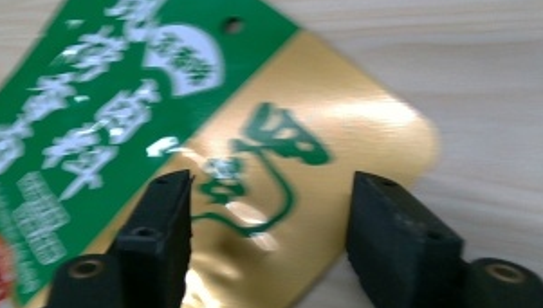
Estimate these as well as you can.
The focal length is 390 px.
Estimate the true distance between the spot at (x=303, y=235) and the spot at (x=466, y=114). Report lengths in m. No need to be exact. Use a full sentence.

The Euclidean distance from the spot at (x=303, y=235) to the spot at (x=466, y=114) measures 0.06 meters.

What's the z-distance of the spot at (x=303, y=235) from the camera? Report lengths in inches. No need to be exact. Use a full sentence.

In this image, the depth of the spot at (x=303, y=235) is roughly 4 inches.

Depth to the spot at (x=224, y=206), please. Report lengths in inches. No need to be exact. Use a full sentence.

The camera sees the spot at (x=224, y=206) at a depth of 5 inches.

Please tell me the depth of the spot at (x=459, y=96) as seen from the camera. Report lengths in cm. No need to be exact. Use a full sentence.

The spot at (x=459, y=96) sits 12 centimeters from the camera.

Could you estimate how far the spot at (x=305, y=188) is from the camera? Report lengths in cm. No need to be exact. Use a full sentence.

The camera sees the spot at (x=305, y=188) at a depth of 12 centimeters.

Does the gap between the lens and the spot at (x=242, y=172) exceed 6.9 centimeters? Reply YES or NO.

YES.

